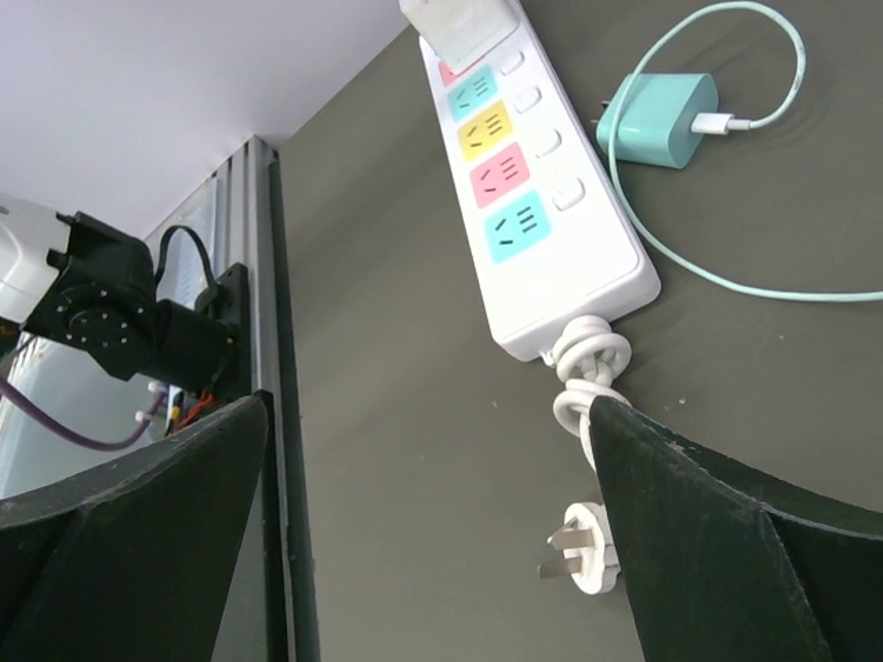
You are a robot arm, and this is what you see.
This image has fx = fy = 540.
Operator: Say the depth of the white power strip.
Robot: 26cm.
